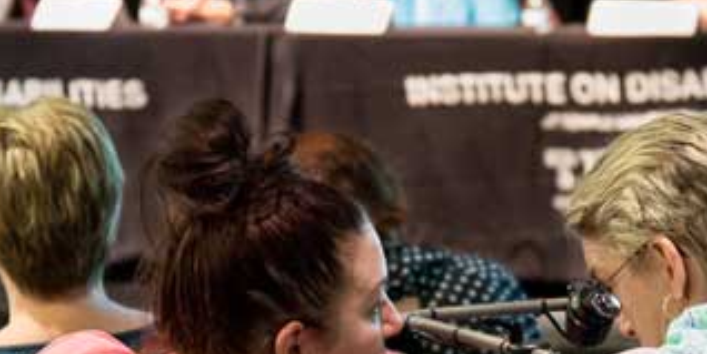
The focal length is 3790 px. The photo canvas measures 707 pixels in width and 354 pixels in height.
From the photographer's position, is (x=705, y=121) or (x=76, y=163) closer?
(x=705, y=121)

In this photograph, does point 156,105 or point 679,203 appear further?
point 156,105

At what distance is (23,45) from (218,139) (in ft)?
20.3

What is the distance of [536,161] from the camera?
8872mm

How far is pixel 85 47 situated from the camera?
923 centimetres

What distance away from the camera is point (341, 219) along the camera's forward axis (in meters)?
2.94

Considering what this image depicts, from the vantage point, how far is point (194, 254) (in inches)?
116

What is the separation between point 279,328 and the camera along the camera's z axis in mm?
2932

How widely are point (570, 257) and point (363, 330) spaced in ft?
19.5

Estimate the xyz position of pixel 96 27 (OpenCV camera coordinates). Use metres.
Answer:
(-0.63, -0.37, 9.32)

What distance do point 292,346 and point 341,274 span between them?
0.07 metres

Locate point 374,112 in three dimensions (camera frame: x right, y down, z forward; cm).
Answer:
(5, -15, 906)

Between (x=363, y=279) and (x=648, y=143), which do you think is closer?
(x=363, y=279)

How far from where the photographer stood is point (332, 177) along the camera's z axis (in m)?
5.50

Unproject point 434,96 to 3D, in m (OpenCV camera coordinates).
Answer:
(0.19, -0.19, 8.98)

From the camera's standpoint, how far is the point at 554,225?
8.88 m

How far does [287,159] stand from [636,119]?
570 centimetres

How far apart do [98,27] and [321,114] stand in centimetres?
63

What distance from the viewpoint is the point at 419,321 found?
3.50 m

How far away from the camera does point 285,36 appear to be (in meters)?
9.08

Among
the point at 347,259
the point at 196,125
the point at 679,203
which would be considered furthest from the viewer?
the point at 196,125

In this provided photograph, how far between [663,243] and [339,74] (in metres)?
5.44

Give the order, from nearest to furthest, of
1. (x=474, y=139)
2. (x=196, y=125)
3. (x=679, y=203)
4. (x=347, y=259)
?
(x=347, y=259)
(x=679, y=203)
(x=196, y=125)
(x=474, y=139)
